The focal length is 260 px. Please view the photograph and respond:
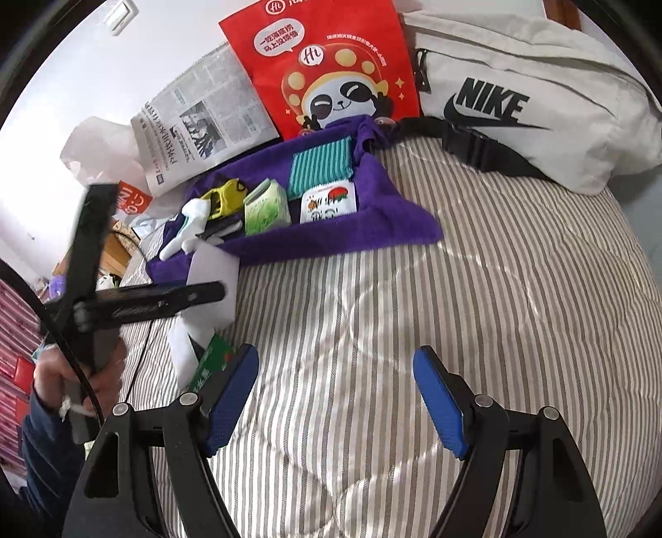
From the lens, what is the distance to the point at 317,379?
0.188 metres

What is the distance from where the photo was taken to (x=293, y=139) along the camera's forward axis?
34.9 cm

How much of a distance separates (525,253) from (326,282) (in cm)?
18.4

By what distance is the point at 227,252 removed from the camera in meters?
0.263

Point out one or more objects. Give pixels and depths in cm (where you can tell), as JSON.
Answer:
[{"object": "red panda bag", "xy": [326, 70], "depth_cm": 25.9}, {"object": "newspaper", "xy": [194, 128], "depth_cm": 33.8}, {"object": "pale Nike waist bag", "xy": [529, 91]}]

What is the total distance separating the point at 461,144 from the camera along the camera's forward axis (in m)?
0.242

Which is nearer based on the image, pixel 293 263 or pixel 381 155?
pixel 293 263

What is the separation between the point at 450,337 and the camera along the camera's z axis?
0.169m

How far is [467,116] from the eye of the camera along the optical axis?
0.229 metres

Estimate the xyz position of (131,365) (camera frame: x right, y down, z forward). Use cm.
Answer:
(-30.9, 12.7, 27.7)

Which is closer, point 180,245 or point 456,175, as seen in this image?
point 456,175

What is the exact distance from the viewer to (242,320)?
9.63 inches

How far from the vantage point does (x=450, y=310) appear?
0.179 m

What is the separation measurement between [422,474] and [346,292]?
0.520 feet

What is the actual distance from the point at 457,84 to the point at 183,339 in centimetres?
44.8

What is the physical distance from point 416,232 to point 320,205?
0.362ft

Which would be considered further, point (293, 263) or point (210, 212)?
point (210, 212)

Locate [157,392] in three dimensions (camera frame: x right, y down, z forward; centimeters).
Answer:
(-22.1, 13.7, 23.4)
